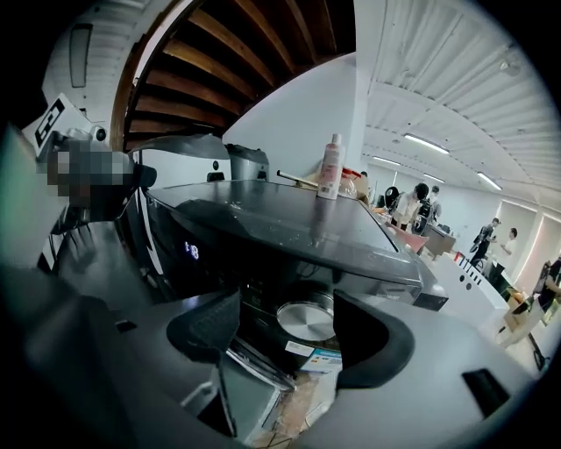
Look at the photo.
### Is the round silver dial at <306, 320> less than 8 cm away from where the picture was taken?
no

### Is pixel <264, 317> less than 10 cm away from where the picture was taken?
no

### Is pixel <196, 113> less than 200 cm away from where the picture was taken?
yes

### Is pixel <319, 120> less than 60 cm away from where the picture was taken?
no

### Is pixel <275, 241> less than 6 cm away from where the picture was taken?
no

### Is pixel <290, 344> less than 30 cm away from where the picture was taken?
yes

